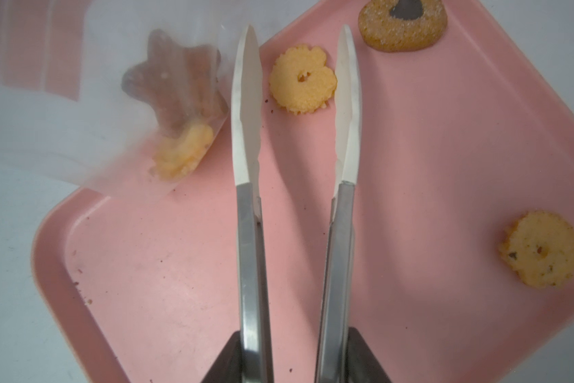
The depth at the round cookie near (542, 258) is 13.2 cm.
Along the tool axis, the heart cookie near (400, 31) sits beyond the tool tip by 12.4 cm.
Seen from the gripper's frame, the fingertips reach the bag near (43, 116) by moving 17.0 cm left, 7.2 cm up and 10.8 cm forward.
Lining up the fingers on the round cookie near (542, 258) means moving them 14.7 cm right and 0.7 cm up.
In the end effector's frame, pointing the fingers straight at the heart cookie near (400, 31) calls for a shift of 7.5 cm right and 12.0 cm up.
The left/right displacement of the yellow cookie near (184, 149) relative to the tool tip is 6.3 cm left.
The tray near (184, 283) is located 8.3 cm from the end effector's fingertips.
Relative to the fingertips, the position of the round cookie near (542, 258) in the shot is higher.
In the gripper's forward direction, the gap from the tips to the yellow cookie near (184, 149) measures 8.0 cm.
